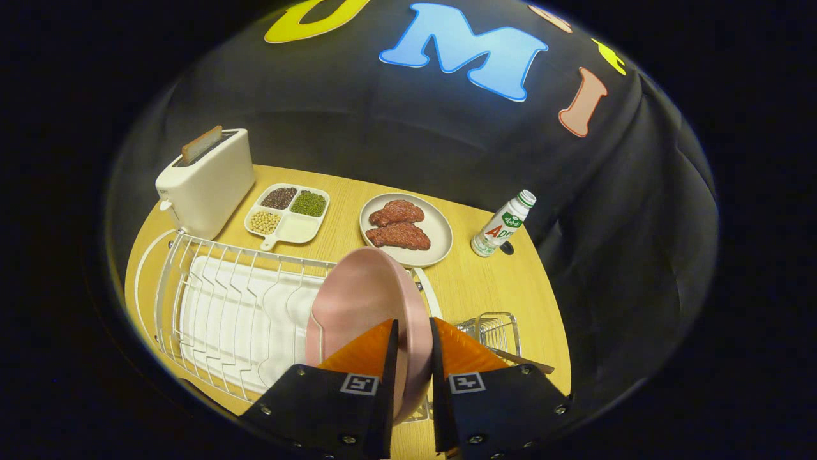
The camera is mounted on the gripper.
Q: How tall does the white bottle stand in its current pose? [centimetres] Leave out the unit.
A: 19.5
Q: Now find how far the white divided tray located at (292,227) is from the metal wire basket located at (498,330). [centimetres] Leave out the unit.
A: 45.1
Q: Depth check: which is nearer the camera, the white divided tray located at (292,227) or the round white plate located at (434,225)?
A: white divided tray
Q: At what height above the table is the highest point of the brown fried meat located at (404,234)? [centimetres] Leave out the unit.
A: 2.4
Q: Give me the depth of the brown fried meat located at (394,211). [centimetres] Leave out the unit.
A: 45.2
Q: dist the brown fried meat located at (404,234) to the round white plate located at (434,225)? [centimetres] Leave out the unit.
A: 9.7
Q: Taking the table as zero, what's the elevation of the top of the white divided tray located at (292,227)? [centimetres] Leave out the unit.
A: 1.9
